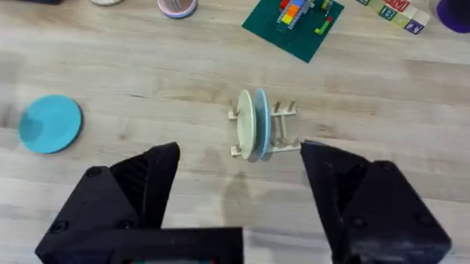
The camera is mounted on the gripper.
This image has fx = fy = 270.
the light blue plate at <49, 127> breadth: 12 centimetres
